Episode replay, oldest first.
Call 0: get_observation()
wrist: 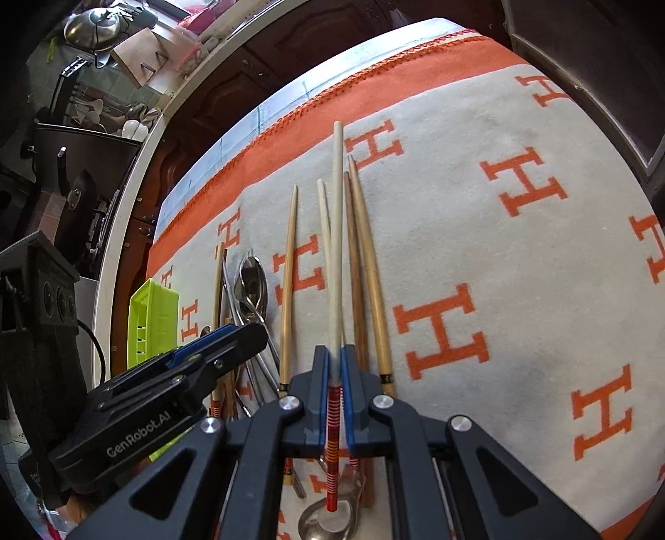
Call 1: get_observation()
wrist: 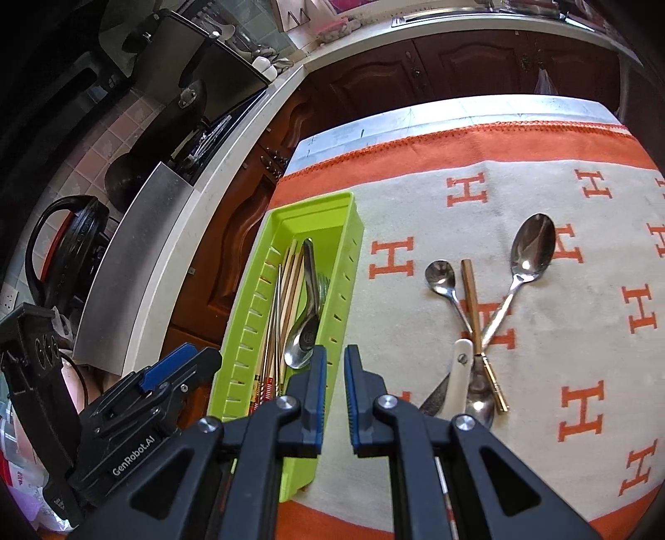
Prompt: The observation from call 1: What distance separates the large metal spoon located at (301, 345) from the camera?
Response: 24.9 centimeters.

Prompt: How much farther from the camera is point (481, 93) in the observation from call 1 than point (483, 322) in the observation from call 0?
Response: 39.5 centimeters.

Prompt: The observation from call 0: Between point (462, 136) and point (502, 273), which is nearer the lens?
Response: Point (502, 273).

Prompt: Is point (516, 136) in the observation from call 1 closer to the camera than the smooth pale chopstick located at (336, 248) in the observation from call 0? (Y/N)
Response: N.

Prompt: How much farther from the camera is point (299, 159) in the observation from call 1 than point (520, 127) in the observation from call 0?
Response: 32.6 centimeters.

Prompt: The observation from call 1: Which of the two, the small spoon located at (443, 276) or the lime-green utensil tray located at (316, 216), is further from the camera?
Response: The lime-green utensil tray.

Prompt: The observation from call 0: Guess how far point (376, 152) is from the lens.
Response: 17.7 centimeters.

